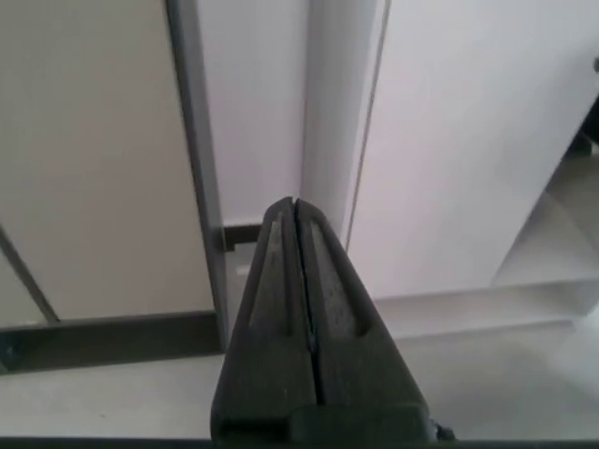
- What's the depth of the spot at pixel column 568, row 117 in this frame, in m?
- 0.456 meters
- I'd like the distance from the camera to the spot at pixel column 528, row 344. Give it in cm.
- 74.2 centimeters
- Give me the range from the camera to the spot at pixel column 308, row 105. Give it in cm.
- 64.5 centimeters
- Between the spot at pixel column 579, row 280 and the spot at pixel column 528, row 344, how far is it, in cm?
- 14.5 centimeters
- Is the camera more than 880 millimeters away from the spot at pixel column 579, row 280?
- No
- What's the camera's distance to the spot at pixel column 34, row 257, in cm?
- 46.2 centimeters
